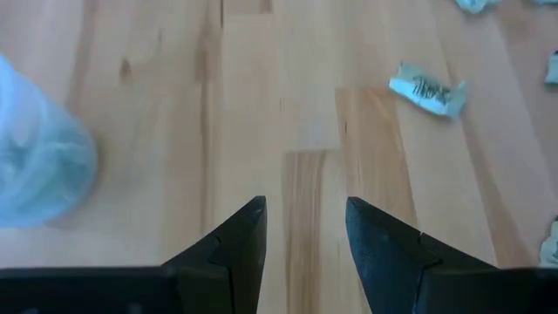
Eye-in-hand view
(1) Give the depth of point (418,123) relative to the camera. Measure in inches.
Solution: about 7.9in
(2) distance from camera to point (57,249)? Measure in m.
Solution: about 0.195m
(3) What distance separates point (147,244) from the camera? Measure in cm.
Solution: about 19.2cm
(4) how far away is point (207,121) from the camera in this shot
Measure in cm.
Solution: about 21.5cm
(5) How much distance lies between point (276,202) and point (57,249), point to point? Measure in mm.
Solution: about 157mm
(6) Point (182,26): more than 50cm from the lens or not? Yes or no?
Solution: no
